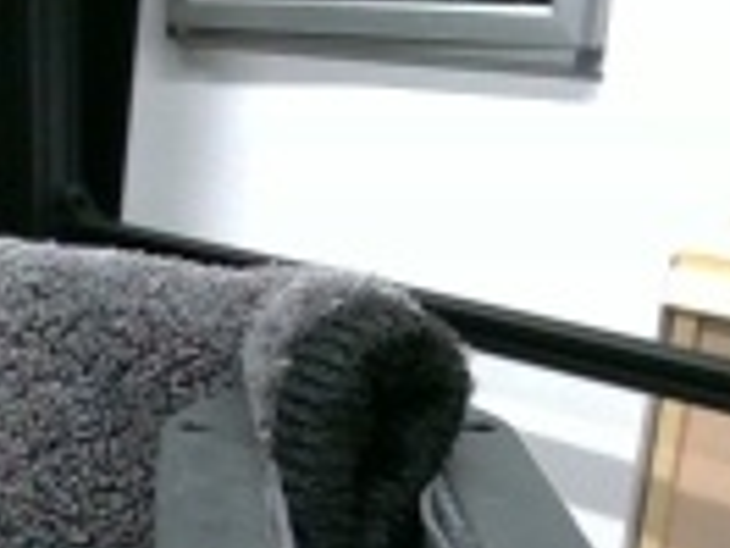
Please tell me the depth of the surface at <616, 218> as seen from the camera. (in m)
1.39
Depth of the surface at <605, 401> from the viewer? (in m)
1.44
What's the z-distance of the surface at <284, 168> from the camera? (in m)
1.63
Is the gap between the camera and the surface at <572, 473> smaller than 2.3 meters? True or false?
True
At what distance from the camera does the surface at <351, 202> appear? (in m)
1.58
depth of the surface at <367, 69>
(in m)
1.54
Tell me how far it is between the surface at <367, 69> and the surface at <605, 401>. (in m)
0.50
